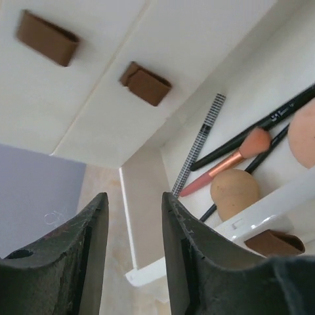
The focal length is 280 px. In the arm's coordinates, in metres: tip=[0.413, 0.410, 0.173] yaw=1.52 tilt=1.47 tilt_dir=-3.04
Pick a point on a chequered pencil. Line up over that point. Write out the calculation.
Chequered pencil: at (201, 143)
Where the gripper would land: (225, 222)
Error right in the picture ≈ -0.059 m
Error up in the picture ≈ 0.112 m
Picture right, in the arm's axes = (cos(yaw), sin(yaw)) = (cos(1.52), sin(1.52)) = (0.051, 0.999)
Picture up, in the arm's axes = (-sin(yaw), cos(yaw)) = (-0.999, 0.051)
Move = error right * picture right + error up * picture up = -0.059 * (0.051, 0.999) + 0.112 * (-0.999, 0.051) = (-0.115, -0.053) m
Goal = tip + move = (0.413, 0.410) + (-0.115, -0.053) = (0.298, 0.357) m
Distance to move = sqrt((-0.115)^2 + (-0.053)^2) = 0.127 m
Lined up to begin with (within 0.02 m)? 0.127 >= 0.02, so no
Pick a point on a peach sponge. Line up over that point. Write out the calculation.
Peach sponge: at (234, 191)
Where the gripper would land: (225, 222)
Error right in the picture ≈ -0.006 m (measured in the arm's xy plane; from this camera angle, the point appears right of the landing spot)
Error up in the picture ≈ 0.030 m
Picture right, in the arm's axes = (cos(yaw), sin(yaw)) = (cos(1.52), sin(1.52)) = (0.051, 0.999)
Picture up, in the arm's axes = (-sin(yaw), cos(yaw)) = (-0.999, 0.051)
Move = error right * picture right + error up * picture up = -0.006 * (0.051, 0.999) + 0.030 * (-0.999, 0.051) = (-0.030, -0.004) m
Goal = tip + move = (0.413, 0.410) + (-0.030, -0.004) = (0.383, 0.406) m
Distance to move = sqrt((-0.030)^2 + (-0.004)^2) = 0.030 m
Lined up to begin with (within 0.02 m)? 0.030 >= 0.02, so no
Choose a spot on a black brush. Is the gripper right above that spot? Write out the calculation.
Black brush: at (285, 105)
Where the gripper would land: (225, 222)
Error right in the picture ≈ 0.039 m
Error up in the picture ≈ 0.095 m
Picture right, in the arm's axes = (cos(yaw), sin(yaw)) = (cos(1.52), sin(1.52)) = (0.051, 0.999)
Picture up, in the arm's axes = (-sin(yaw), cos(yaw)) = (-0.999, 0.051)
Move = error right * picture right + error up * picture up = 0.039 * (0.051, 0.999) + 0.095 * (-0.999, 0.051) = (-0.093, 0.044) m
Goal = tip + move = (0.413, 0.410) + (-0.093, 0.044) = (0.320, 0.454) m
Distance to move = sqrt((-0.093)^2 + 0.044^2) = 0.103 m
Lined up (within 0.02 m)? 0.103 >= 0.02, so no
